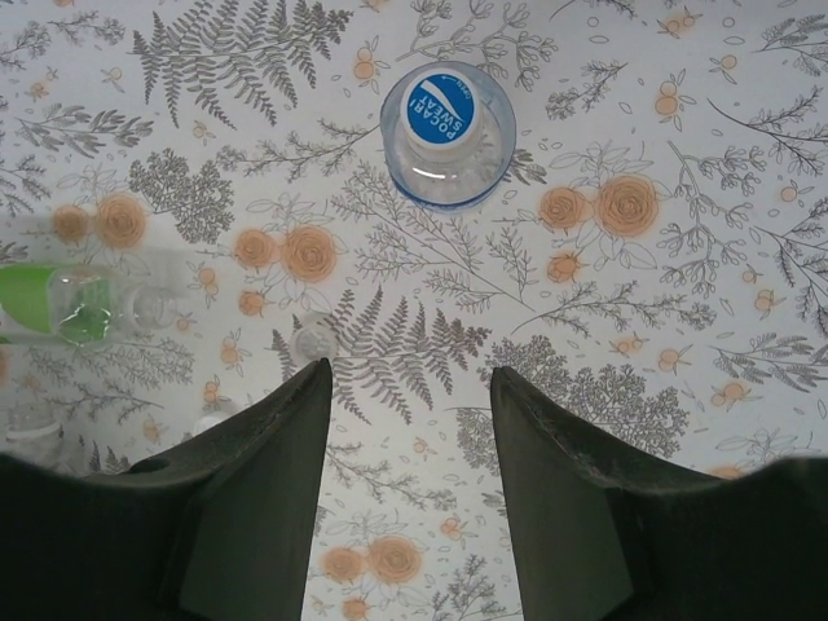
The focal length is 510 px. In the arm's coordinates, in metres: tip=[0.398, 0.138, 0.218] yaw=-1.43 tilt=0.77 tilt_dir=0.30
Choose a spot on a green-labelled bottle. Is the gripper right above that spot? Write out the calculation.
Green-labelled bottle: pixel (75, 304)
Spot straight below the gripper: (458, 303)
Gap right in the picture: about -0.258 m
Gap up in the picture: about -0.001 m
Picture right, in the arm's axes = (cos(yaw), sin(yaw)) = (cos(-1.43), sin(-1.43)) = (0.140, -0.990)
Picture up, in the arm's axes = (-sin(yaw), cos(yaw)) = (0.990, 0.140)
Move = gap right * picture right + gap up * picture up = -0.258 * (0.140, -0.990) + (-0.001) * (0.990, 0.140) = (-0.037, 0.255) m
Goal = tip + move = (0.398, 0.138) + (-0.037, 0.255) = (0.361, 0.393) m
Length of the move = sqrt((-0.037)^2 + 0.255^2) = 0.258 m
Lined up (within 0.02 m)? 0.258 >= 0.02, so no
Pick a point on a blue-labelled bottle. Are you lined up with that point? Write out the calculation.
Blue-labelled bottle: pixel (446, 119)
Spot straight below the gripper: (458, 303)
Gap right in the picture: about 0.006 m (measured parallel to the ground, though from here the point appears left of the landing spot)
Gap up in the picture: about 0.083 m
Picture right, in the arm's axes = (cos(yaw), sin(yaw)) = (cos(-1.43), sin(-1.43)) = (0.140, -0.990)
Picture up, in the arm's axes = (-sin(yaw), cos(yaw)) = (0.990, 0.140)
Move = gap right * picture right + gap up * picture up = 0.006 * (0.140, -0.990) + 0.083 * (0.990, 0.140) = (0.083, 0.006) m
Goal = tip + move = (0.398, 0.138) + (0.083, 0.006) = (0.481, 0.144) m
Length of the move = sqrt(0.083^2 + 0.006^2) = 0.083 m
Lined up (within 0.02 m)? 0.083 >= 0.02, so no
